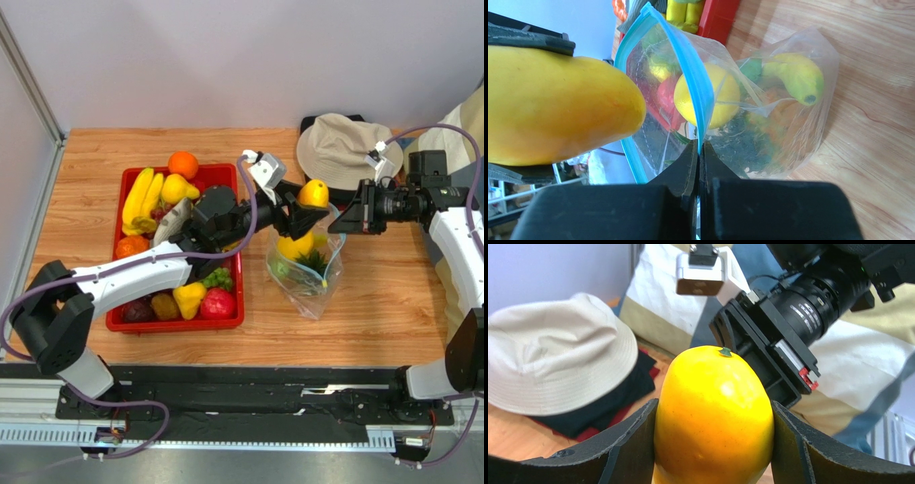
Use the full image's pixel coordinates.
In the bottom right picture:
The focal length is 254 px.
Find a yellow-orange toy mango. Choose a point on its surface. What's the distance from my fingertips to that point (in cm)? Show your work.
Where the fingertips would meet: at (714, 409), depth ≈ 14.9 cm
Yellow-orange toy mango: at (714, 427), depth ≈ 10.9 cm
Ahead = object depth − fingertip depth = 10.9 − 14.9 = -4.0 cm
Right of the fingertips ≈ 0.0 cm
Down from the fingertips ≈ 0.3 cm
Distance = √(ahead² + right² + down²) = √((-4.0)² + 0.0² + 0.3²) = 4.0 cm
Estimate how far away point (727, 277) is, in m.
0.211
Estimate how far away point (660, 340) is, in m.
0.561
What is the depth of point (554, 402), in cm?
40.0
